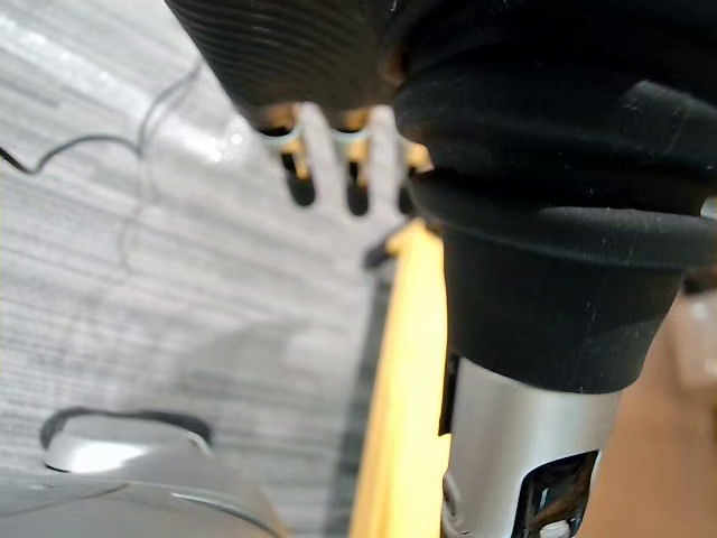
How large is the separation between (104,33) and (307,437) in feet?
2.519

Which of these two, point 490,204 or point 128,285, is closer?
point 490,204

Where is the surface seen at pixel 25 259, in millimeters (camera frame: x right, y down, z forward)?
(-455, -26, 448)

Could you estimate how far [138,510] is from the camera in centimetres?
12.1

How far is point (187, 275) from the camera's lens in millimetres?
546

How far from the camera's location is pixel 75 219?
0.488 metres

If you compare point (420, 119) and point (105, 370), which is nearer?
point (420, 119)

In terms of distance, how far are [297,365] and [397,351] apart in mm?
205

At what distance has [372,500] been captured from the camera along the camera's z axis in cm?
41.6

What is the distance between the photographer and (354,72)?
0.087 m

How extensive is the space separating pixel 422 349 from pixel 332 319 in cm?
21.6

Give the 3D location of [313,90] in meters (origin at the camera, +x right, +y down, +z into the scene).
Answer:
(-0.016, -0.052, 0.095)

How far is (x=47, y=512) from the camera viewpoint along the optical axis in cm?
10.9

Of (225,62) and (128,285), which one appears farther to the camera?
(128,285)

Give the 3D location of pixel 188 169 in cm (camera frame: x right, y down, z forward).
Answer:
(-31.0, -18.8, 58.6)

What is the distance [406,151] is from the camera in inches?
4.48

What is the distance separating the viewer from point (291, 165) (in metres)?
0.146

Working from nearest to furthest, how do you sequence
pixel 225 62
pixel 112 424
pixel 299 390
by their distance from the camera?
pixel 225 62 → pixel 112 424 → pixel 299 390

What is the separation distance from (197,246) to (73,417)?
28.2cm

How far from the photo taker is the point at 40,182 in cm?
47.6

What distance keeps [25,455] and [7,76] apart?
52.6 centimetres

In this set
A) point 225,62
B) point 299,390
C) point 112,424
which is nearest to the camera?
point 225,62

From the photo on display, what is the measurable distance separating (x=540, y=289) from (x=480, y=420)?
1.66 inches
